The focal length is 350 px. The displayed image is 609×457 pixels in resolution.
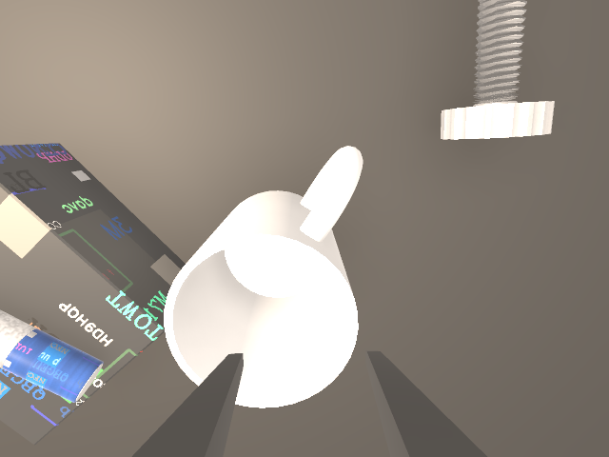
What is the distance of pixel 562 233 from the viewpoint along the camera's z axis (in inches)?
8.40

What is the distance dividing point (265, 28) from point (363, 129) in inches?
2.87

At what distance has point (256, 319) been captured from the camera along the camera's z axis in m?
0.189

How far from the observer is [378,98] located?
7.57 inches

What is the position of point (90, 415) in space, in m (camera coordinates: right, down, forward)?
(-0.147, 0.129, 0.244)

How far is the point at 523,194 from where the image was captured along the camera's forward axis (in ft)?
0.679

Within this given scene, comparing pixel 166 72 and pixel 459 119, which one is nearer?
pixel 459 119

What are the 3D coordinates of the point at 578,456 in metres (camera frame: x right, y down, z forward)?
(0.199, 0.166, 0.258)

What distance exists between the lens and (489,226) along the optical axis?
0.212m

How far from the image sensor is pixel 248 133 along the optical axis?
0.645 feet

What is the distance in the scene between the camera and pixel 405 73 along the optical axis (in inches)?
7.45

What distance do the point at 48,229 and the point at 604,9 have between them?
0.287m

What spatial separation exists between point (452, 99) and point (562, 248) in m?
0.115

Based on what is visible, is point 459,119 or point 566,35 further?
point 566,35

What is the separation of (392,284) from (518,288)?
0.260ft

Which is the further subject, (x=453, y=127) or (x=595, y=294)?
(x=595, y=294)

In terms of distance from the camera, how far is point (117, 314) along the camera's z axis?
0.157 meters

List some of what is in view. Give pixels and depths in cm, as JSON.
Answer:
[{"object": "mug", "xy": [271, 292], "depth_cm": 21.7}, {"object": "battery", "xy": [45, 359], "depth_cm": 14.5}, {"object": "bolt", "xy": [498, 82], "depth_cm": 16.3}, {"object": "box", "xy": [73, 274], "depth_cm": 15.2}]
